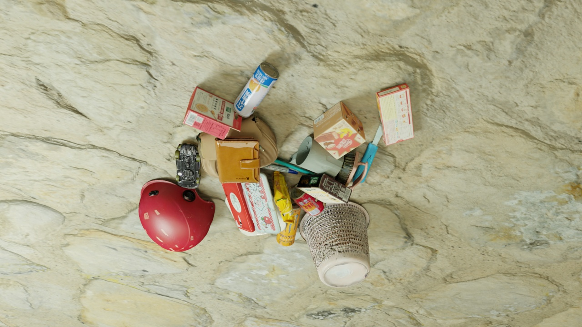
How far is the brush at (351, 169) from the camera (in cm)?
115.4
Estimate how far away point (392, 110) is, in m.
1.031
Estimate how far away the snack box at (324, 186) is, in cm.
113.3
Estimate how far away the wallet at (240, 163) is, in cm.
102.8
